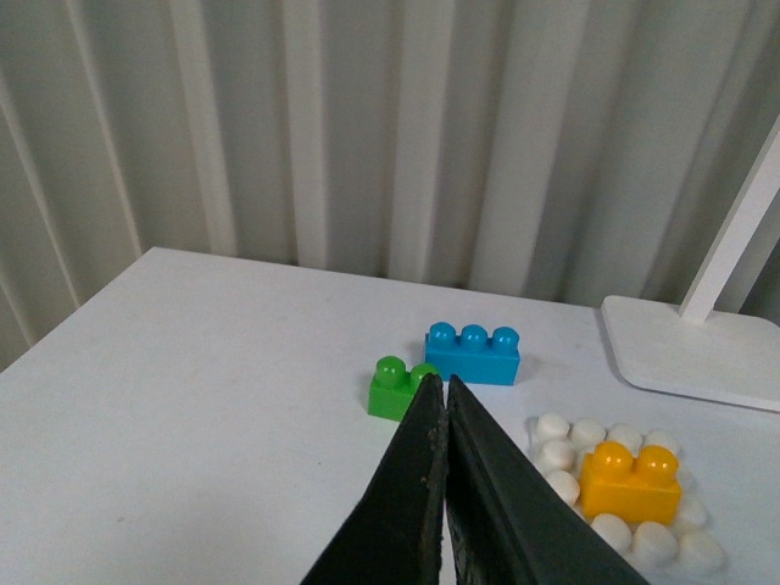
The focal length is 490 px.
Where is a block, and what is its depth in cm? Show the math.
Position in the image: (630, 482)
Edges: (627, 522), (633, 455)
Size in the image = √((633 − 627)² + (522 − 455)²) = 67 px
Real size ≈ 5.0 cm
Distance = focal length × real size ÷ size in the image = 490 × 5.0 ÷ 67 = 36.6 cm
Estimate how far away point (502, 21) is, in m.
0.546
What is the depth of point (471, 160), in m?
0.636
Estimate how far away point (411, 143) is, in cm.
60.8
